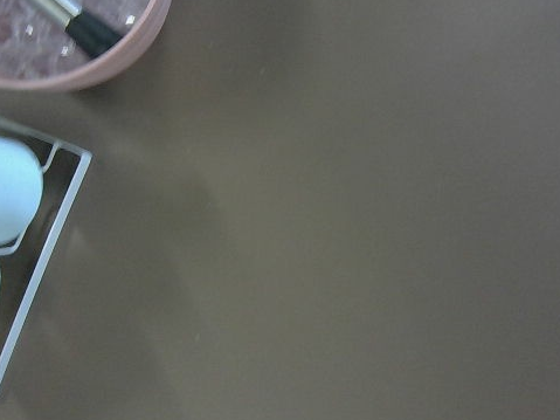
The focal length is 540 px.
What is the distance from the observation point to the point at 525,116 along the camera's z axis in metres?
0.39

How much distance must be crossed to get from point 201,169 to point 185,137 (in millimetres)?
28

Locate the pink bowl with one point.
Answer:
(140, 33)

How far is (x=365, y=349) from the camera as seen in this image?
0.39 metres

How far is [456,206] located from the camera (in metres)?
0.39

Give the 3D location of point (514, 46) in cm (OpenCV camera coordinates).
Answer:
(16.8, -11.7, 38.6)

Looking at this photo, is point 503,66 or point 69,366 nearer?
point 503,66

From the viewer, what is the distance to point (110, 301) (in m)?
0.42

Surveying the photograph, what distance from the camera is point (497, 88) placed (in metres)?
0.39

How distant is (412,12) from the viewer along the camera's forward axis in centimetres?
39.7

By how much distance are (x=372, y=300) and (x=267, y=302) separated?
0.08 m

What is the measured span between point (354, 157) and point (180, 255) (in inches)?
5.93

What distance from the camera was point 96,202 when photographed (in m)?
0.43

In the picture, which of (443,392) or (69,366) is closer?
(443,392)

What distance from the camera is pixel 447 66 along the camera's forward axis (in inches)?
15.48

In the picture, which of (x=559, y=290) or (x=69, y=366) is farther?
(x=69, y=366)

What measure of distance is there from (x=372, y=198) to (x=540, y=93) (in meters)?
0.14

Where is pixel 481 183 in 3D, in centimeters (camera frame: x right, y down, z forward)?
(14.3, -1.9, 38.9)
